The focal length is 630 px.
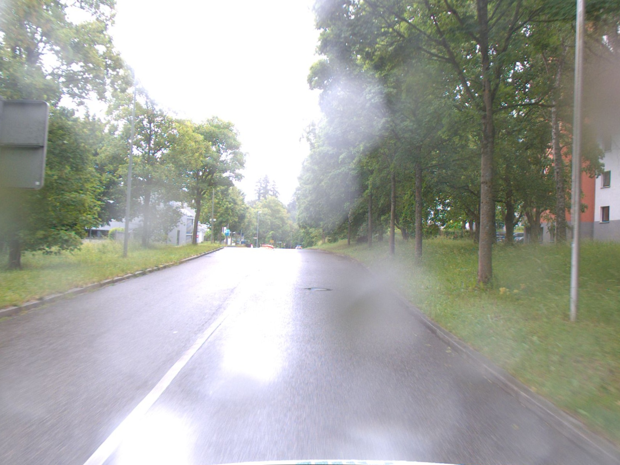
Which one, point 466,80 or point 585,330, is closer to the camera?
point 585,330

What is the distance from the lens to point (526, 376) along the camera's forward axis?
20.7 feet

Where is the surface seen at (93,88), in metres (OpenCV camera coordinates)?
(-7.55, -4.81, 21.88)

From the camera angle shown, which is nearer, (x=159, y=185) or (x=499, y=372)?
(x=499, y=372)

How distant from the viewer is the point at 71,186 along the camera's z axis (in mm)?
20916

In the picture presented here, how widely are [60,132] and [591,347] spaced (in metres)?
19.6

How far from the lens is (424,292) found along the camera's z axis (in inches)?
537

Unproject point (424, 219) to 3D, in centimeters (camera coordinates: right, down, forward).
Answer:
(519, -54, 2830)

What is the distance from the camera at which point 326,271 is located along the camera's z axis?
74.6 feet

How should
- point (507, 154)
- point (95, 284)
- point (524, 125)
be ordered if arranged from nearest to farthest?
point (95, 284) < point (507, 154) < point (524, 125)

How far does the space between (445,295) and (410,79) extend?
591 centimetres

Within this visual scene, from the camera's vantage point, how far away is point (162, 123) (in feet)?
139

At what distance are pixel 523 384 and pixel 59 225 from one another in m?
16.7

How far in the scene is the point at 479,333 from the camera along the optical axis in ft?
27.7

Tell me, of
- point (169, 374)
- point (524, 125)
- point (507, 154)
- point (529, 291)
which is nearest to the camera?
point (169, 374)

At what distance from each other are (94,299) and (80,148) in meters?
9.53

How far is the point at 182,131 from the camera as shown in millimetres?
41225

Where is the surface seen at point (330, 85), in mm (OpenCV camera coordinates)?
(759, -5216, 23229)

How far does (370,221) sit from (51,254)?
81.7 feet

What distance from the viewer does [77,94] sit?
21.6 m

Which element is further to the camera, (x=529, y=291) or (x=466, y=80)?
(x=466, y=80)

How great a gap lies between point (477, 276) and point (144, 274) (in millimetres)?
10493

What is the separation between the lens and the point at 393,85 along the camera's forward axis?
71.7ft
